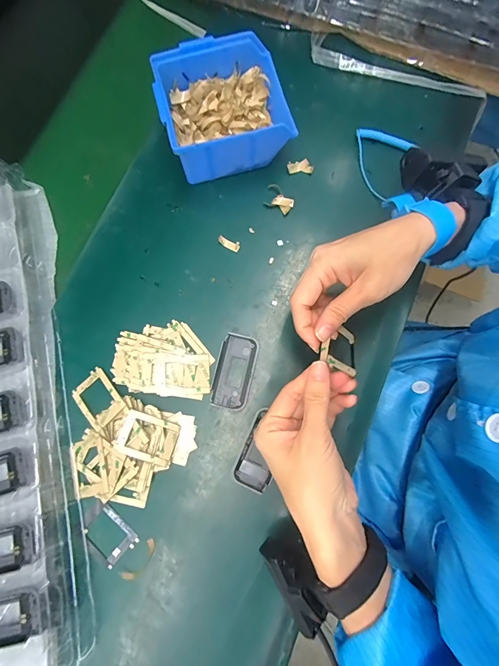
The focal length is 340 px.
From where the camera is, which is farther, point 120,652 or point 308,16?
point 308,16

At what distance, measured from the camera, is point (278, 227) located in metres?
0.387

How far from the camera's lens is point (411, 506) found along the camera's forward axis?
1.100 ft

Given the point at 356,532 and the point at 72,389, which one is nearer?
the point at 356,532

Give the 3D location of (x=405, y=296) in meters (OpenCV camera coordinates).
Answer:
(0.159, -0.037, 0.345)

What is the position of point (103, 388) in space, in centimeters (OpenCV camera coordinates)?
(-15.0, 5.7, 34.8)

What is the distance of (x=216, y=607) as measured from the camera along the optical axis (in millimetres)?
308

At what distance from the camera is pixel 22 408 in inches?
12.75

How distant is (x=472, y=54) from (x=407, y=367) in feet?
1.256

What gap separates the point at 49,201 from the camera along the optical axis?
0.413 metres

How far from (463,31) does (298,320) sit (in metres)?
0.408

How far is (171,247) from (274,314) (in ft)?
0.458

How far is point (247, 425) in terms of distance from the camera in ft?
1.121

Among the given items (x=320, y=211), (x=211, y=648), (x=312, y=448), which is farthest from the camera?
(x=320, y=211)

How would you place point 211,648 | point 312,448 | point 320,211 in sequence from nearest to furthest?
point 312,448 → point 211,648 → point 320,211

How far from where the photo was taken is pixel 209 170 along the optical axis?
0.379 metres

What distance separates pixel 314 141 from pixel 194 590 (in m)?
0.493

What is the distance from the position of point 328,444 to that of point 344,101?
0.421 metres

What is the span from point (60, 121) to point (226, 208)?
0.274 meters

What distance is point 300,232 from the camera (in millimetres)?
384

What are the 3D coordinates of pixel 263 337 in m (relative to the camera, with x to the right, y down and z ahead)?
(0.014, 0.005, 0.357)

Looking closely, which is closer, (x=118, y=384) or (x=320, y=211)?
(x=118, y=384)

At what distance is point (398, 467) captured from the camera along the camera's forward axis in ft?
1.315
